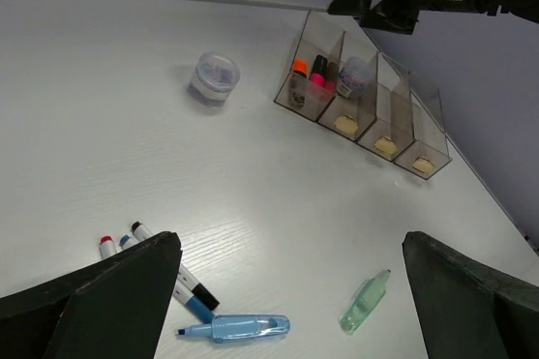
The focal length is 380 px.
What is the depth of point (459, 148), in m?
0.88
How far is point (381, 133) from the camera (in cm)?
63.0
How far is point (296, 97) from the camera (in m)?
0.60
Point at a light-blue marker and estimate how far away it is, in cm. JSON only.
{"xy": [237, 327], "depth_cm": 38.3}
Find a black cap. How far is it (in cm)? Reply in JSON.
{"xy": [320, 61], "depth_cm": 71.0}
